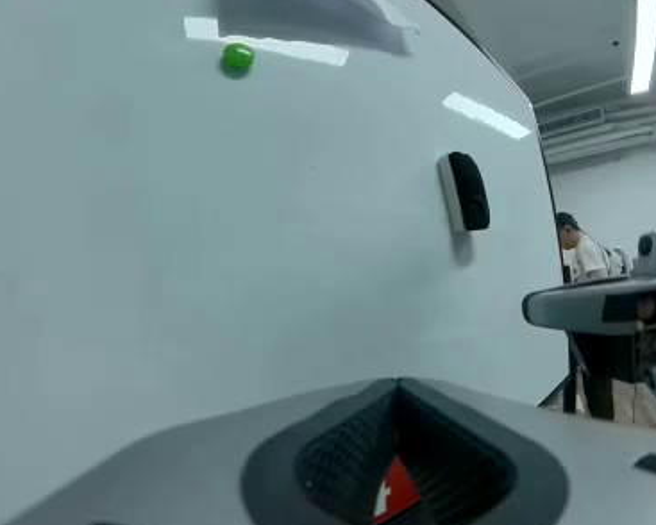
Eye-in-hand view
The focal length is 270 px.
<question>What's the range from the camera to pixel (551, 384)?</question>
<answer>Approximately 44.9 centimeters.</answer>
<question>What's the range from the camera to pixel (428, 241)?</question>
<answer>Approximately 30.6 centimeters.</answer>
<question>What's the range from the camera to pixel (345, 316)?</question>
<answer>Approximately 24.1 centimeters.</answer>
<question>What's the range from the camera to pixel (167, 238)?</question>
<answer>Approximately 18.5 centimeters.</answer>
